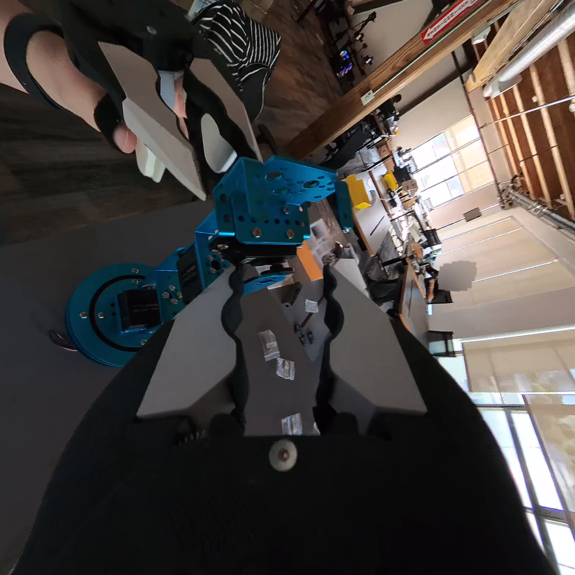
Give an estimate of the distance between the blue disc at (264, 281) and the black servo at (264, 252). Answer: 0.031 m.
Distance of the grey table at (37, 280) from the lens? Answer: 0.278 m.
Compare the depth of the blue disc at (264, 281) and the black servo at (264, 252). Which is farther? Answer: The blue disc.
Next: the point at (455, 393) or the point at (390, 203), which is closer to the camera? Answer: The point at (455, 393).
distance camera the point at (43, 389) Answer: 0.257 m.
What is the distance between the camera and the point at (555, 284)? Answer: 4.373 m.
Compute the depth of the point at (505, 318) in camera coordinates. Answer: 4.319 m.
